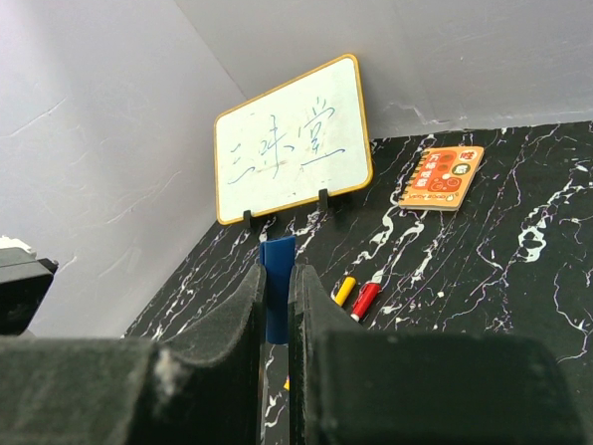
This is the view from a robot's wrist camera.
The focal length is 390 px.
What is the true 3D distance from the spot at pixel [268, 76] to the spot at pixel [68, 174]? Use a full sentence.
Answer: The straight-line distance between the spot at pixel [268, 76] and the spot at pixel [68, 174] is 38.7 centimeters.
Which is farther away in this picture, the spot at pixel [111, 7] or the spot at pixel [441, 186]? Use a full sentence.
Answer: Depth comparison of the spot at pixel [111, 7] and the spot at pixel [441, 186]: the farther is the spot at pixel [111, 7].
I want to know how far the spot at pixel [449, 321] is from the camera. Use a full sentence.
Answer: From the viewpoint of this photo, the spot at pixel [449, 321] is 35.9 centimeters away.
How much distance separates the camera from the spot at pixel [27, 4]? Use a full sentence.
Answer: Judging by eye, the spot at pixel [27, 4] is 58.4 centimeters from the camera.
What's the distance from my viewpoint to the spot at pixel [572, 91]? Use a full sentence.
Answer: The camera sees the spot at pixel [572, 91] at a depth of 43.7 centimeters.
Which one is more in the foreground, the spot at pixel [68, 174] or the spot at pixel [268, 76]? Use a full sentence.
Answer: Checking the spot at pixel [68, 174] against the spot at pixel [268, 76], the one with less depth is the spot at pixel [68, 174].
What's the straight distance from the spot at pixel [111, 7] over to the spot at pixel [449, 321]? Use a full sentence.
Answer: The real-world distance between the spot at pixel [111, 7] and the spot at pixel [449, 321] is approximately 70.0 centimeters.
